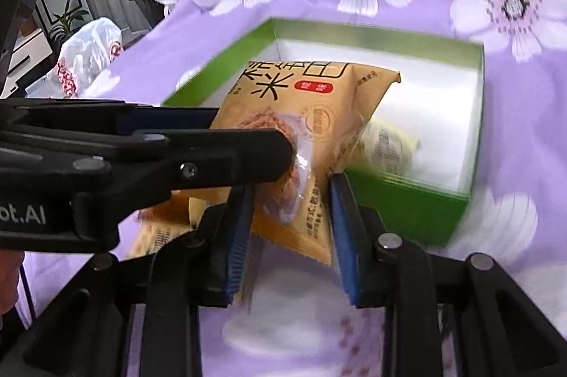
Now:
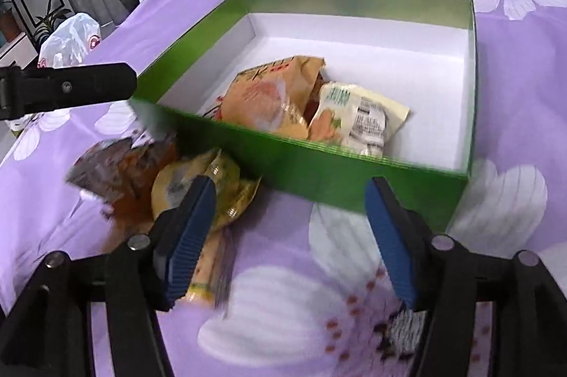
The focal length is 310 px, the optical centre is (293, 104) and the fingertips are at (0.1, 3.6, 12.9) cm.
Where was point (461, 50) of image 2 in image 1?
[470, 90]
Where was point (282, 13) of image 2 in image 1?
[308, 42]
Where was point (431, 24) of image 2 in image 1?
[443, 63]
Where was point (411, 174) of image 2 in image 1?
[416, 194]
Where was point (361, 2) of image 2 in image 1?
[381, 38]
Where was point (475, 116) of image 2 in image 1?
[478, 148]
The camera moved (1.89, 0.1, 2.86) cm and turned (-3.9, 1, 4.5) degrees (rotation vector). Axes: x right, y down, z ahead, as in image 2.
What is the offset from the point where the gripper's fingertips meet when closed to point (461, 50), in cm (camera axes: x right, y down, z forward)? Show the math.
Same point in image 1: (470, 90)
Lens distortion: too large to triangulate
Depth by eye ≈ 27.7 cm
Right of the camera ≈ 17.0 cm
Down from the camera ≈ -5.4 cm
Offset = (right, down, depth) - fingertips = (17.0, -5.4, 27.7) - (0.1, 3.6, 12.9) = (16.9, -9.0, 14.8) cm
Is that point where the fingertips would close? no
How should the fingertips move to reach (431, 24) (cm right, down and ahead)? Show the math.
Same point in image 1: (443, 63)
Lens distortion: too large to triangulate
Depth by eye ≈ 27.8 cm
Right of the camera ≈ 13.6 cm
Down from the camera ≈ -7.9 cm
Offset = (right, down, depth) - fingertips = (13.6, -7.9, 27.8) - (0.1, 3.6, 12.9) = (13.5, -11.5, 14.9) cm
Is that point where the fingertips would close? no
